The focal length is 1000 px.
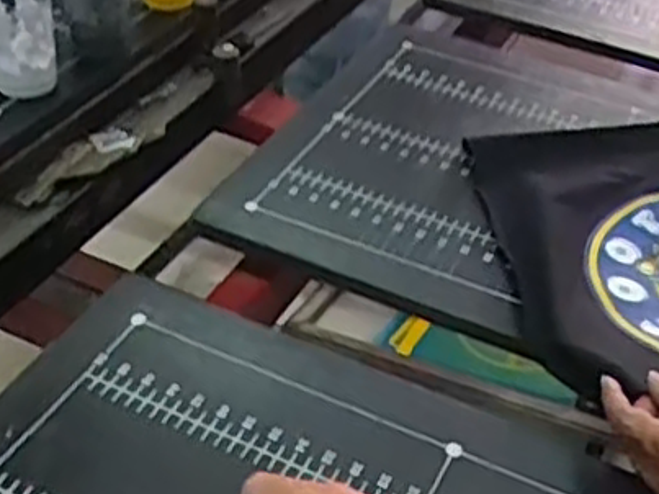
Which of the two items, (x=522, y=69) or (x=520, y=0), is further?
(x=520, y=0)

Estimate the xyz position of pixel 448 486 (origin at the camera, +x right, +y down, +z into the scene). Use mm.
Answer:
(77, 154, 644)

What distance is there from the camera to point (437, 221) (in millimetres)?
827

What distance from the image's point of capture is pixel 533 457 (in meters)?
0.640

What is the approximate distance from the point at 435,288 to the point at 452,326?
3.3 cm

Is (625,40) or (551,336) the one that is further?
(625,40)

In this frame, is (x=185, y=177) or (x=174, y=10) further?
(x=185, y=177)

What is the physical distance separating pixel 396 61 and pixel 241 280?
309 millimetres

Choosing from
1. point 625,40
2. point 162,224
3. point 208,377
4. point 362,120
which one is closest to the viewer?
point 208,377

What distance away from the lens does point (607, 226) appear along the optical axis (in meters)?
0.803

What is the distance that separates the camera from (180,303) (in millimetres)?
770

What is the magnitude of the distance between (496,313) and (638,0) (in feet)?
1.753

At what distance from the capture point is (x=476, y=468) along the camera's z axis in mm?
644

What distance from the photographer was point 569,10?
1.112m

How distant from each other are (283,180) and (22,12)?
0.930 ft

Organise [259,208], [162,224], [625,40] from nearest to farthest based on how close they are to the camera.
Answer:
[259,208] → [625,40] → [162,224]

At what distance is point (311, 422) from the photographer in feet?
2.194

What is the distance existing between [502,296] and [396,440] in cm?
16.0

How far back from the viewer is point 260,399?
2.238 ft

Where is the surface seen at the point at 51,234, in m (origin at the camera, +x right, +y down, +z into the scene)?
(-0.211, -0.010, 0.780)

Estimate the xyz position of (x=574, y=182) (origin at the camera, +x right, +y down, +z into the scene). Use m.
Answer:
(0.211, -0.056, 0.850)

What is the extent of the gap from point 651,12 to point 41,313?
714 millimetres

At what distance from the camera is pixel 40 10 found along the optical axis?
0.942 m
